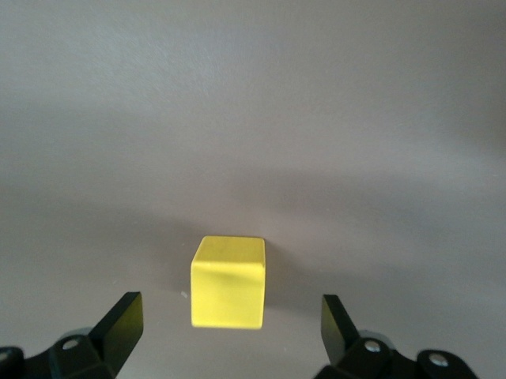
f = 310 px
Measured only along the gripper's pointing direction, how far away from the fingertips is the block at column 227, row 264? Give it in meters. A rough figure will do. The block at column 227, row 264 lies ahead of the gripper tips, along the gripper axis, by 0.04 meters.
